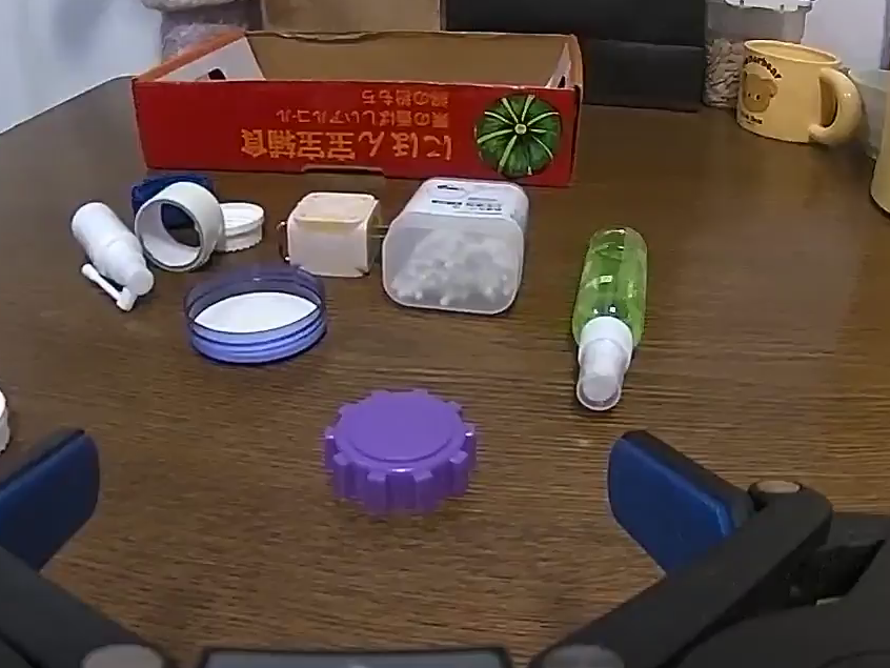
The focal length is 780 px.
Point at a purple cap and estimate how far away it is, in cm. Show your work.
Location: (398, 453)
Edge pixels: (323, 454), (474, 449)
Apparent size = √((474 - 323)² + (454 - 449)²) = 151 px
True size ≈ 5.3 cm
Depth = focal length × true size / apparent size = 780 × 5.3 / 151 = 27.4 cm
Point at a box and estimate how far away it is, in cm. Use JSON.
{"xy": [421, 106], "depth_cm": 52.4}
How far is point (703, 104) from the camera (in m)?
0.721
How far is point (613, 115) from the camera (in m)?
0.691
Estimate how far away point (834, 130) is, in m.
0.580
